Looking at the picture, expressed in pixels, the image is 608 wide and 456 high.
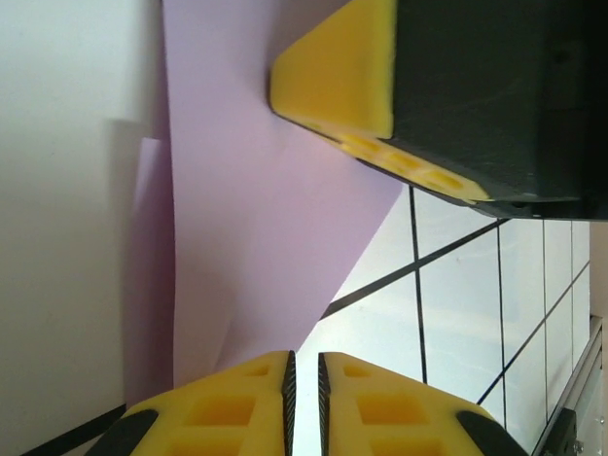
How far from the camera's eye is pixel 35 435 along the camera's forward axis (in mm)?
72

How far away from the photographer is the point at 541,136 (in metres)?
0.083

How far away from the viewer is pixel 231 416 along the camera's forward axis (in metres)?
0.072

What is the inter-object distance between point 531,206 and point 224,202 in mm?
84

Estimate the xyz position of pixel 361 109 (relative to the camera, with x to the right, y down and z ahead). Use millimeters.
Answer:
(13, -26, 85)

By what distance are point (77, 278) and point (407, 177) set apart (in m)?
0.092

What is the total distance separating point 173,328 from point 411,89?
76 millimetres

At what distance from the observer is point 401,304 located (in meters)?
0.162

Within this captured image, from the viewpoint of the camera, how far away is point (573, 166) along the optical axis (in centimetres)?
8.5

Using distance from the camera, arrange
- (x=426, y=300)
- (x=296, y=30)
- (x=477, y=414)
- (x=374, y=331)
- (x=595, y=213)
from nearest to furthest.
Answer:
(x=477, y=414) < (x=595, y=213) < (x=296, y=30) < (x=374, y=331) < (x=426, y=300)

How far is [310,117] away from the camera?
0.096m

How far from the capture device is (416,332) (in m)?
0.172

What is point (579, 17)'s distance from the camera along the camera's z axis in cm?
8.3

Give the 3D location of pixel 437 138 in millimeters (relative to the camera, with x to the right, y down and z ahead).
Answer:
(28, -19, 82)

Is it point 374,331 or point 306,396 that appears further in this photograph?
point 374,331

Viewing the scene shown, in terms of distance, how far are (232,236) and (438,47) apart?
66 millimetres

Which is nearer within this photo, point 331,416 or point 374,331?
point 331,416

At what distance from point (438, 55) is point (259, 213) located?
0.059m

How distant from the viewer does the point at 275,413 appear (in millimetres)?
64

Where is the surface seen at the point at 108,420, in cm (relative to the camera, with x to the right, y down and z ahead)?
(-4.2, 4.1, 8.1)

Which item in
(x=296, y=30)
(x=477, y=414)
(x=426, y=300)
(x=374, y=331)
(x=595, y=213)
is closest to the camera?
(x=477, y=414)

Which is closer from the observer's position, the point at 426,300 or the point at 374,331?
the point at 374,331

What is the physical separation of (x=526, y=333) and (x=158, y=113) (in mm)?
303
